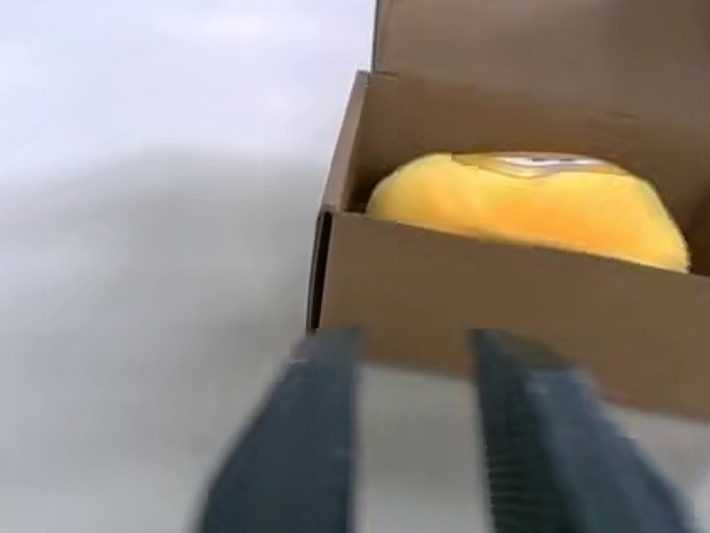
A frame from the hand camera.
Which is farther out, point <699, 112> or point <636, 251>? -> point <699, 112>
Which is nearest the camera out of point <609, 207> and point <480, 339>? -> point <480, 339>
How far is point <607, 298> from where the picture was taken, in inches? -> 7.2 in
